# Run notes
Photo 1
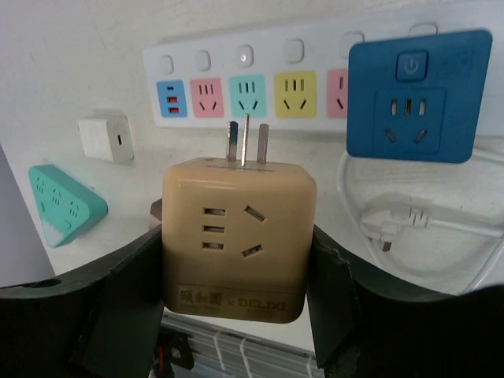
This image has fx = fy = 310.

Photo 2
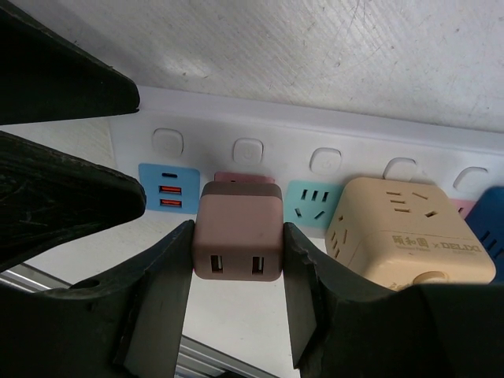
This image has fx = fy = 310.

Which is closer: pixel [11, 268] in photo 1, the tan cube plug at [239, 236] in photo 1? tan cube plug at [239, 236] in photo 1
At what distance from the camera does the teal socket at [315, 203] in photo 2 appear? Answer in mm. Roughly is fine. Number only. 183
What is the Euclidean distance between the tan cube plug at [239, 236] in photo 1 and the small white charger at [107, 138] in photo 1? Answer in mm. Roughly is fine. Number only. 314
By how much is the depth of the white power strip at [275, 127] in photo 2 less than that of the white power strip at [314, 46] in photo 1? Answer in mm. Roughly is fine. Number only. 61
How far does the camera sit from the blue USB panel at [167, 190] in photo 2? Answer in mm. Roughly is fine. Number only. 180
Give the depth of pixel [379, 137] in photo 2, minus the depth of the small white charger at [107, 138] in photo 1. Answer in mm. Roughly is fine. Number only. -205
